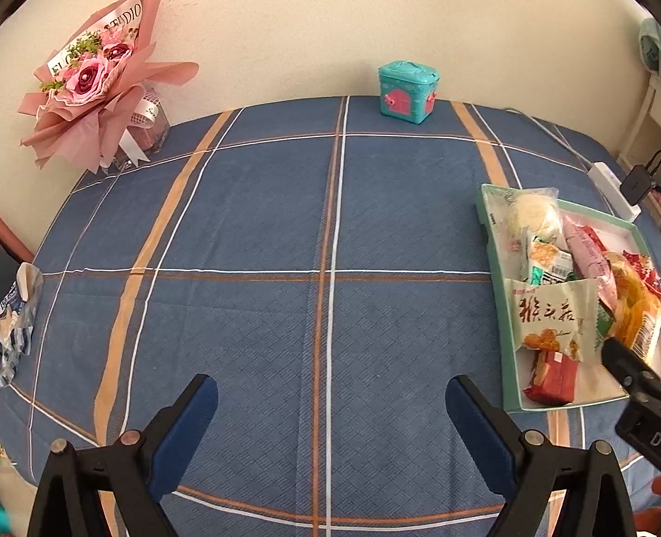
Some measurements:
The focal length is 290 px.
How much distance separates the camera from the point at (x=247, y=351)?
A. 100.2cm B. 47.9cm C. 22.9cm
C.
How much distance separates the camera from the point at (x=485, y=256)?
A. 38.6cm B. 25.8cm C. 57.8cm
B.
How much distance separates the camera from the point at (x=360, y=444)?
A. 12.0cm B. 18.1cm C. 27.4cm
B.
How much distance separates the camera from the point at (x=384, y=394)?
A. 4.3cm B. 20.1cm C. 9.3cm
B.
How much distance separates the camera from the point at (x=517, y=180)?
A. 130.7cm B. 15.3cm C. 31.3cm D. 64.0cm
C.
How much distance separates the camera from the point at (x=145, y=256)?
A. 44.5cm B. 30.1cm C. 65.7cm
B.
